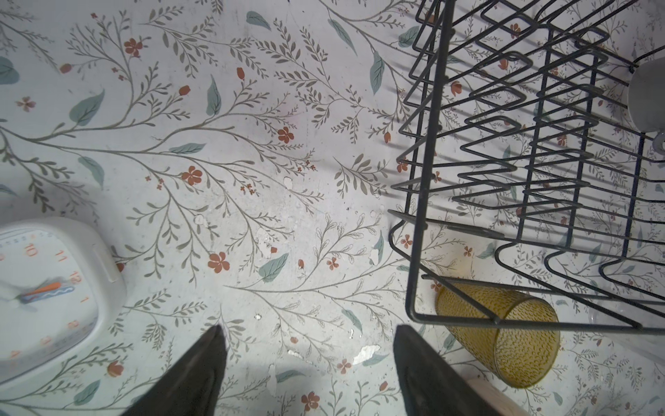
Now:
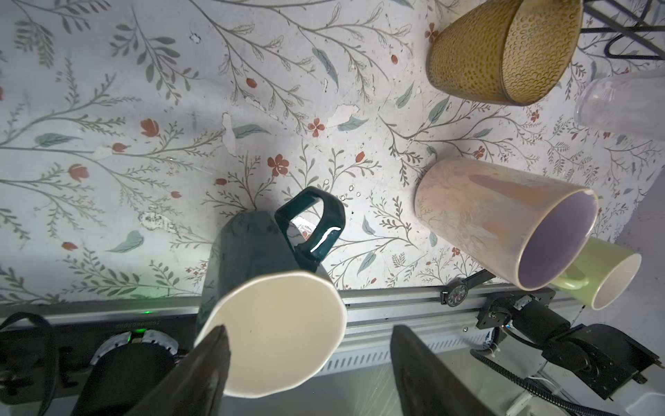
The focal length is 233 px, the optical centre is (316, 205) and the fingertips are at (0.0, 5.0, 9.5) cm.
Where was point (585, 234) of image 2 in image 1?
out of view
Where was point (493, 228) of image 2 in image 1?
out of view
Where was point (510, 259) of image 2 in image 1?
out of view
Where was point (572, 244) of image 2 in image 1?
out of view
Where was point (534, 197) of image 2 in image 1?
out of view
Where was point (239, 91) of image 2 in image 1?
[284, 347]
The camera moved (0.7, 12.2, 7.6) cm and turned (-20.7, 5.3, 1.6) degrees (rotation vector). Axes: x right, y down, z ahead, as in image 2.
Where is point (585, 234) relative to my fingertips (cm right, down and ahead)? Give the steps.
Same point in image 1: out of view, so can't triangulate
Depth by eye ~ 19.0 cm
Right of the camera ~ 22.0 cm
Down from the camera ~ 2.2 cm
From the fingertips = (right, down, depth) - fingertips = (22.0, 2.2, 19.0) - (0.0, 5.0, 9.5) = (22.0, -2.8, 9.5) cm
Between the fingers? no
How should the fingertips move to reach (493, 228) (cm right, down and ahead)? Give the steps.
Same point in image 1: out of view, so can't triangulate
Depth by eye ~ 18.5 cm
Right of the camera = (x - centre x) * depth / focal length = (493 - 316) * 18.5 / 233 = 14.1 cm
Down from the camera = (y - centre y) * depth / focal length = (228 - 205) * 18.5 / 233 = 1.8 cm
From the fingertips = (right, down, depth) - fingertips = (14.1, 1.8, 18.5) - (0.0, 5.0, 9.5) = (14.1, -3.2, 9.0) cm
Between the fingers? no
